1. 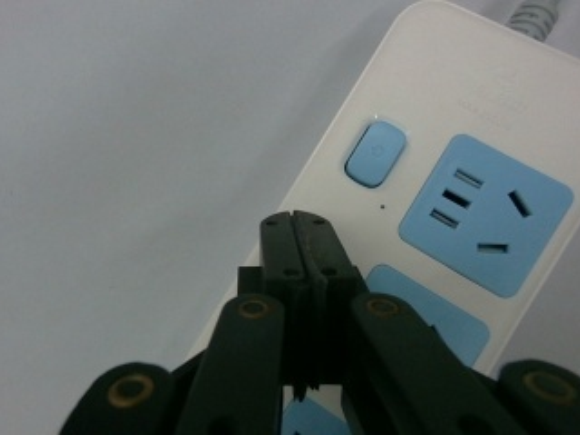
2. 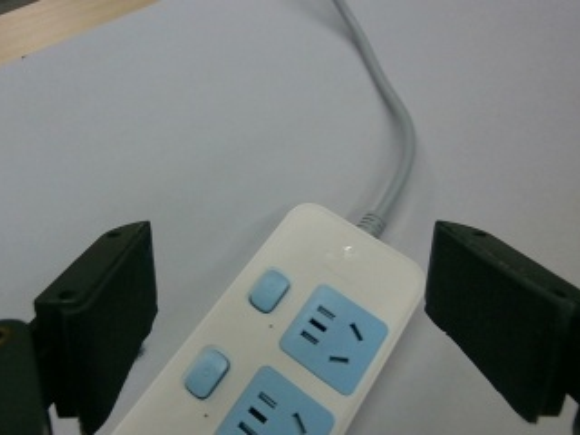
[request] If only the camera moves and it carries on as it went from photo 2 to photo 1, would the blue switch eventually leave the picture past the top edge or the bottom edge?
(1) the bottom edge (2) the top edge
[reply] 2
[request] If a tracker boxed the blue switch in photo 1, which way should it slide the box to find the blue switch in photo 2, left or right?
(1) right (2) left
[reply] 2
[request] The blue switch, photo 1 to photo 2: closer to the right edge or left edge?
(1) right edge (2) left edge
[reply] 2
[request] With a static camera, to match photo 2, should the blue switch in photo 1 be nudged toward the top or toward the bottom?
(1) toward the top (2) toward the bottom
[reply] 2
